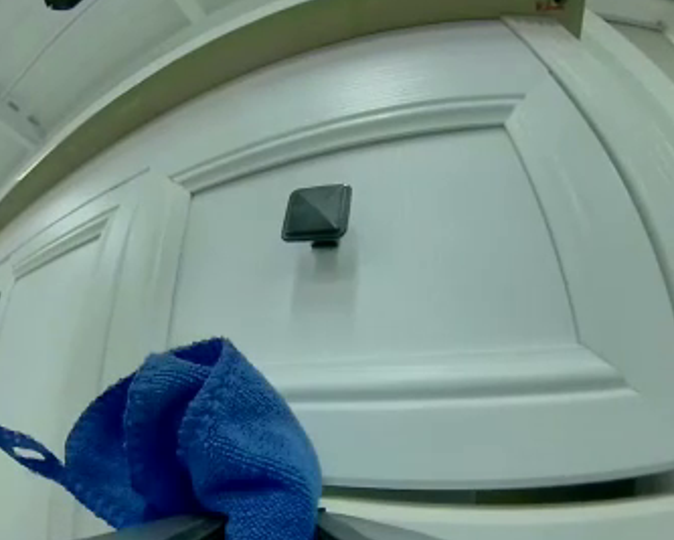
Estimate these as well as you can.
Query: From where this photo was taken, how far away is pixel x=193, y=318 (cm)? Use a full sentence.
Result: Along the camera's viewing axis, pixel x=193, y=318 is 15.0 cm out.
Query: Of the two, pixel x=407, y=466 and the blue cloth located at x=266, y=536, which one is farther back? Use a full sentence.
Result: Of pixel x=407, y=466 and the blue cloth located at x=266, y=536, the one with the larger depth is pixel x=407, y=466.
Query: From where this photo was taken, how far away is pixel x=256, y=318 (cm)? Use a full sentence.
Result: The range from the camera to pixel x=256, y=318 is 14.3 cm.
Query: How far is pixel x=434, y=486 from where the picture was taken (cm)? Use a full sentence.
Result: From the lens, pixel x=434, y=486 is about 8.8 cm away.
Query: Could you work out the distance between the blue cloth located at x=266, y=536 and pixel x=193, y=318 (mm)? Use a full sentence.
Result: The estimated distance from pixel x=193, y=318 to the blue cloth located at x=266, y=536 is 117 mm.
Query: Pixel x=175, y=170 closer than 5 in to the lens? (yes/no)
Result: No
